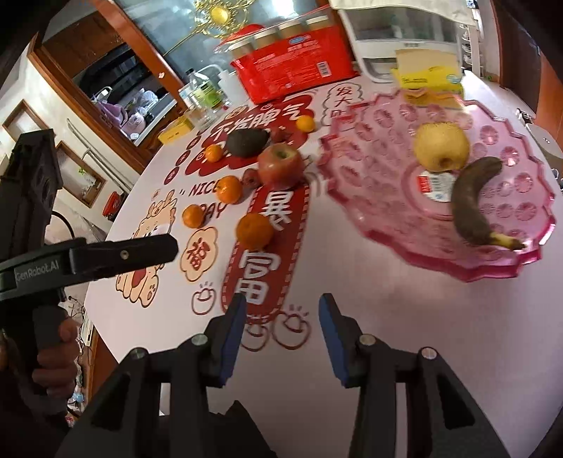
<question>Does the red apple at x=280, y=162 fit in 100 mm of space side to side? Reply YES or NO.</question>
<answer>YES.</answer>
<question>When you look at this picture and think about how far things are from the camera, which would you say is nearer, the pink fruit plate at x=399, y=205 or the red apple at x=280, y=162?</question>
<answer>The pink fruit plate.</answer>
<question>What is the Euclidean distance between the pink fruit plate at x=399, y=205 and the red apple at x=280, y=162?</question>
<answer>151 mm.</answer>
